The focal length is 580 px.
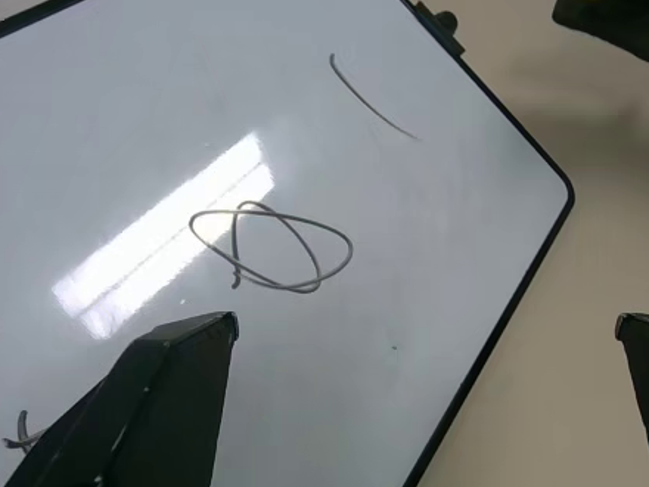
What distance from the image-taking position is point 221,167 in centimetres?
20.7

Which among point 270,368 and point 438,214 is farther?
point 438,214

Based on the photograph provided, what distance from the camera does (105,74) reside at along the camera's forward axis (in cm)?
20.2

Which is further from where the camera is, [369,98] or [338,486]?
[369,98]

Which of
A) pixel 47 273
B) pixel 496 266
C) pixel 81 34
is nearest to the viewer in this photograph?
pixel 47 273

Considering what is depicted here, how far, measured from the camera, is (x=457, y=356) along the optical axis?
21.9 centimetres

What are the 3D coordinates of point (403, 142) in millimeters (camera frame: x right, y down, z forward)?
(34, -43, 248)

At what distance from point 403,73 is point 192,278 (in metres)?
0.139

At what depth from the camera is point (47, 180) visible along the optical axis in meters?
0.181

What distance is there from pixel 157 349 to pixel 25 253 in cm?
11.2

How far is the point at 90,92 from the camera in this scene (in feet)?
0.648

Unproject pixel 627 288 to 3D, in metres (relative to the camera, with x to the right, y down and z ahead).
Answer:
(0.136, 0.020, 0.250)

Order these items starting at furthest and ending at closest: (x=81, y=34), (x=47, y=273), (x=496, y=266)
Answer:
(x=496, y=266) > (x=81, y=34) > (x=47, y=273)

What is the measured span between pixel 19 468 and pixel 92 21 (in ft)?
0.594

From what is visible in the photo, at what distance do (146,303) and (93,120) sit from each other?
2.44 inches

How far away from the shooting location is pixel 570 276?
0.256 metres

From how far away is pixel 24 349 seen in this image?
161 mm

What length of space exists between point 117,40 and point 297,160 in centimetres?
7.2

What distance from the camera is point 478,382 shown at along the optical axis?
220 millimetres

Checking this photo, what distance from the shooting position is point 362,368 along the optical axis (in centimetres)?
20.0

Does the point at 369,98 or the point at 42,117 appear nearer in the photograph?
the point at 42,117

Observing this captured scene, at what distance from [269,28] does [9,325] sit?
146mm

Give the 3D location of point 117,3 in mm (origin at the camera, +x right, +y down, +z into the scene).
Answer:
(-71, -83, 215)
